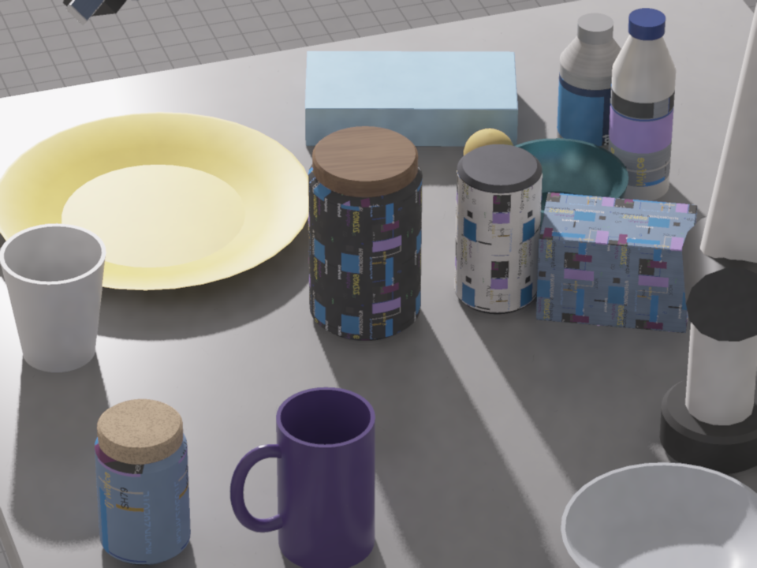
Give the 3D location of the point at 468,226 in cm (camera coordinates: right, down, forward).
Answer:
(7.0, -4.5, 262.5)

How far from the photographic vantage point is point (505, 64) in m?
2.902

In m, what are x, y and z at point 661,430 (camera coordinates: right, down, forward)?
(0.211, 0.109, 2.518)

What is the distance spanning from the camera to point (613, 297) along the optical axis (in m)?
2.636

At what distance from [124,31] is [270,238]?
66.12 inches

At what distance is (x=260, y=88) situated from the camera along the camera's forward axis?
2940 mm

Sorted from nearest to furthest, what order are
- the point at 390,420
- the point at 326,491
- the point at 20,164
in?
the point at 326,491
the point at 390,420
the point at 20,164

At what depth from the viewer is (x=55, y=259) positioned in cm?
261.6

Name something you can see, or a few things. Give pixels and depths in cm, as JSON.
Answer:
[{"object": "can", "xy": [497, 228], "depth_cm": 261.4}]

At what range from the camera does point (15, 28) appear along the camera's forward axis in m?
4.368

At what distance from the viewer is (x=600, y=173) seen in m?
2.793

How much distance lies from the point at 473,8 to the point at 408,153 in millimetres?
1851

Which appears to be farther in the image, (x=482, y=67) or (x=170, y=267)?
(x=482, y=67)

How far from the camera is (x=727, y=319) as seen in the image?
2.425 meters

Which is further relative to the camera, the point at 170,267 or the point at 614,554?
the point at 170,267

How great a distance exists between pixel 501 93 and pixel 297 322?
1.074 feet

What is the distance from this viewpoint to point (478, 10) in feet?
14.459

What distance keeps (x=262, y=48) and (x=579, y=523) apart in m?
1.984
